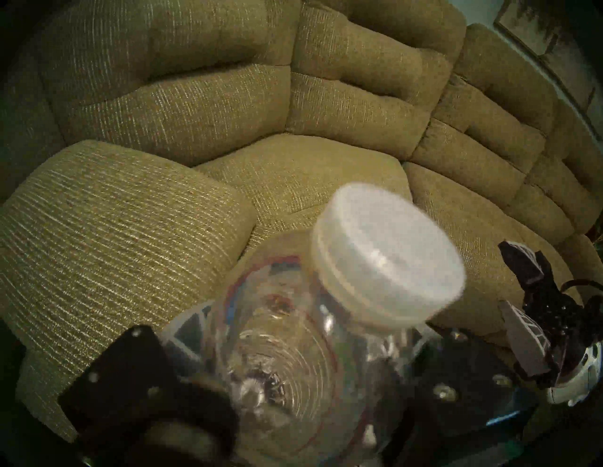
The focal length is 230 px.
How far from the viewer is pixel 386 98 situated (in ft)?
2.702

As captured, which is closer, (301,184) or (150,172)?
(150,172)

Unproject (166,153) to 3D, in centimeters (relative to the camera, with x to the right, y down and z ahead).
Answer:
(-29.5, -17.4, 47.7)

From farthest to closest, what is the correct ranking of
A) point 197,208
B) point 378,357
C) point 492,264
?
point 492,264
point 197,208
point 378,357

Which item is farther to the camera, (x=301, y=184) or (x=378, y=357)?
(x=301, y=184)

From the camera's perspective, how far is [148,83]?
0.399m

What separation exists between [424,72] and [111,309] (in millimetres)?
1109

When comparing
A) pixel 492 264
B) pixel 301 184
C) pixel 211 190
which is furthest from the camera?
pixel 492 264

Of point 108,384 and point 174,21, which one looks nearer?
point 108,384

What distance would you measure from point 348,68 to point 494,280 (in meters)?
0.844

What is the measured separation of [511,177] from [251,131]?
1.183 metres

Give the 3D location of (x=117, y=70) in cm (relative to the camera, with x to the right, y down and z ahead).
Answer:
(-31.9, -28.3, 31.8)

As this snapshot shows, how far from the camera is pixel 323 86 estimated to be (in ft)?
2.379

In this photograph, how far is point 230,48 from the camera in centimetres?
48.4

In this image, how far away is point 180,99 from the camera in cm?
45.7

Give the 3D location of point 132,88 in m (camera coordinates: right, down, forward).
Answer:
(-0.318, -0.272, 0.365)

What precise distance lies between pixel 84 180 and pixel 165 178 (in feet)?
0.358

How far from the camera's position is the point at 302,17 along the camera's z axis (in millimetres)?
589

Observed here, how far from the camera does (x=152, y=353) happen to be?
0.064 meters

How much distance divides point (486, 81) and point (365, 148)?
0.598 m

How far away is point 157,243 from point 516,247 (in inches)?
15.09

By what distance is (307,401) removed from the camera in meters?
0.066

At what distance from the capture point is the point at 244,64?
1.807 feet
